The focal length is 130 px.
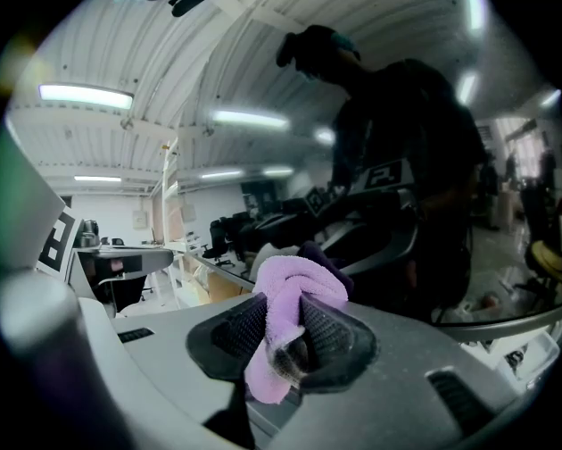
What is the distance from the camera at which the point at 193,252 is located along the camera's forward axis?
0.56m

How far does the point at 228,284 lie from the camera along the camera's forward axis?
73.9cm

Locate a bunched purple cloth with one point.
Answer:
(297, 280)

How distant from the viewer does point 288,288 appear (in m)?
0.10

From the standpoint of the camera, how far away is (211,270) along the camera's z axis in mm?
702

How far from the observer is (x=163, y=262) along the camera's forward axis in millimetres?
158

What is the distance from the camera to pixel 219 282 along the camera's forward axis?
0.71m
